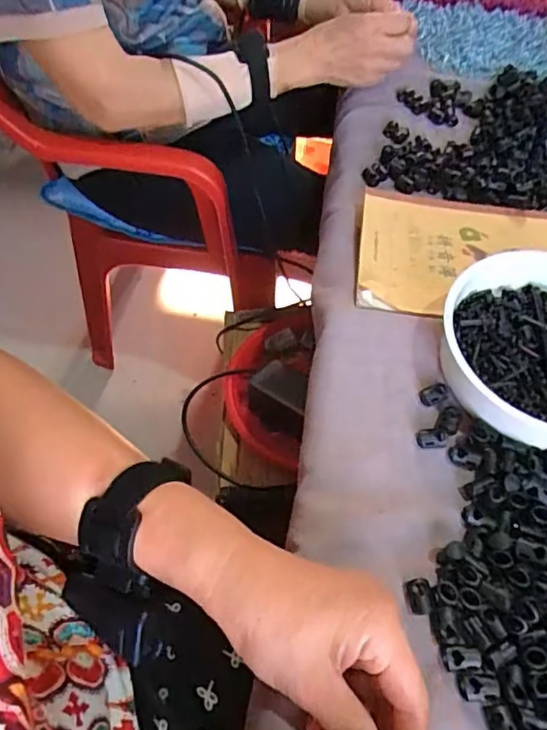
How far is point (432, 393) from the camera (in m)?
0.406
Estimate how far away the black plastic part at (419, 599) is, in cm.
33.1
